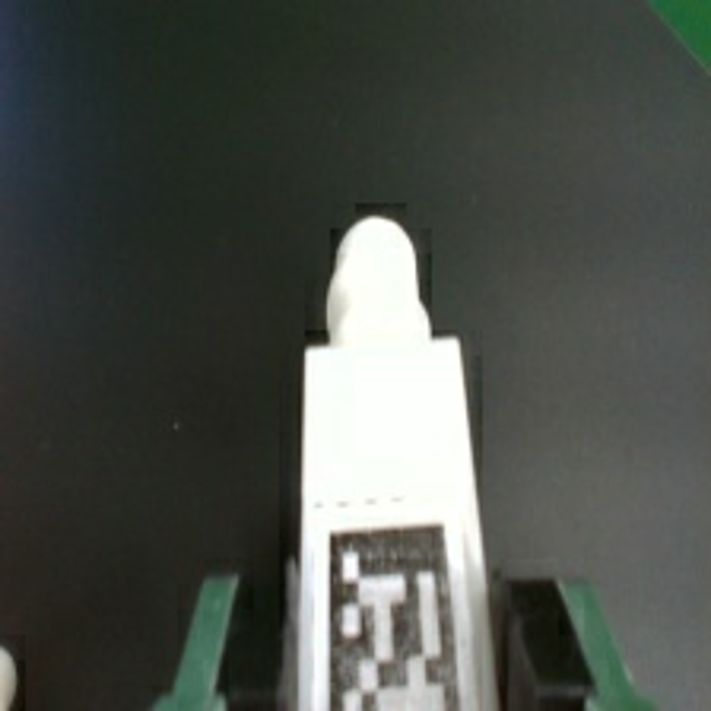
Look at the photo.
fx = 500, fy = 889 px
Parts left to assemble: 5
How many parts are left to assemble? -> 5 parts
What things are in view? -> A white boxy piece with a rounded tip and a black-and-white marker, green and black gripper fingers, a bit of a white object at the left edge, and a green patch in the top right corner.
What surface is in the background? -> A plain dark grey or black surface
depth from camera for the white boxy leg at pixel (388, 477)
No need to be exact. -> around 7cm
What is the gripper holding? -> It appears to be holding a white boxy piece with a rounded tip and a black-and-white marker.
